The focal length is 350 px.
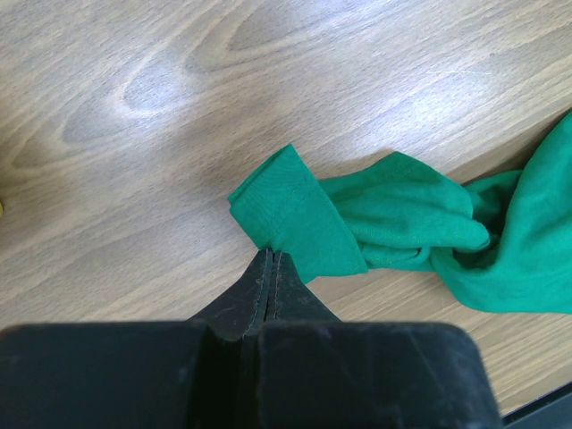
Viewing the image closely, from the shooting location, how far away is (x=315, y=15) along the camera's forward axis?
170mm

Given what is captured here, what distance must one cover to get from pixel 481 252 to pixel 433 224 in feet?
0.147

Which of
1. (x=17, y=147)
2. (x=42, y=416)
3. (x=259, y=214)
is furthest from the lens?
(x=17, y=147)

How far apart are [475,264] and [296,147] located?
0.417 ft

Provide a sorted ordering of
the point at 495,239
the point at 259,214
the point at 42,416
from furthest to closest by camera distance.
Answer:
the point at 495,239 → the point at 259,214 → the point at 42,416

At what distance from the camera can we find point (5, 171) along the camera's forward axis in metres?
0.170

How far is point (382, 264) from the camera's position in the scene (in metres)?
0.203

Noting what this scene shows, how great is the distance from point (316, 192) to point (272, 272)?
45 mm

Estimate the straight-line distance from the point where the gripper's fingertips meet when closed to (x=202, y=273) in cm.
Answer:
8.0

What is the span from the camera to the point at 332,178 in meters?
0.203

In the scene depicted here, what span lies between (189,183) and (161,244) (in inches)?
1.58

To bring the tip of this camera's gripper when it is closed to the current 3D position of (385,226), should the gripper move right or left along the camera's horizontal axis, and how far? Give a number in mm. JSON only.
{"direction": "right", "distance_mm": 58}

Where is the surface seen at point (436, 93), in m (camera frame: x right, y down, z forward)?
(0.084, -0.071, 0.197)

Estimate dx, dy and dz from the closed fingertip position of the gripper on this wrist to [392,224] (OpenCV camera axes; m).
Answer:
(0.062, -0.013, 0.038)

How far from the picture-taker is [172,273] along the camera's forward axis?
0.684 feet

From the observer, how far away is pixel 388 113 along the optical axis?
0.643 feet

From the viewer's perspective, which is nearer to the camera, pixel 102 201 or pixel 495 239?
pixel 102 201

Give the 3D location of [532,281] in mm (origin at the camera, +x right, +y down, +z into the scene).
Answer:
(147, 37, 208)

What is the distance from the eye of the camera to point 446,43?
187 millimetres

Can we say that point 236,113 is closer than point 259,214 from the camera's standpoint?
No

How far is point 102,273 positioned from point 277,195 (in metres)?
0.123

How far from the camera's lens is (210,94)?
17.4 centimetres

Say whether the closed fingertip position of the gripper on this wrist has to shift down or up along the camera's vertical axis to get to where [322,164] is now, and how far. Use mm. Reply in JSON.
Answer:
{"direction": "up", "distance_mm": 47}

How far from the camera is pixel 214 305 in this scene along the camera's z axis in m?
0.088

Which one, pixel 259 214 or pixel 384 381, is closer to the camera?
pixel 384 381

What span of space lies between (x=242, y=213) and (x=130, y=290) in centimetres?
10.8

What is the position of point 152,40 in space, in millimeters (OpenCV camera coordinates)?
(-63, -83, 161)
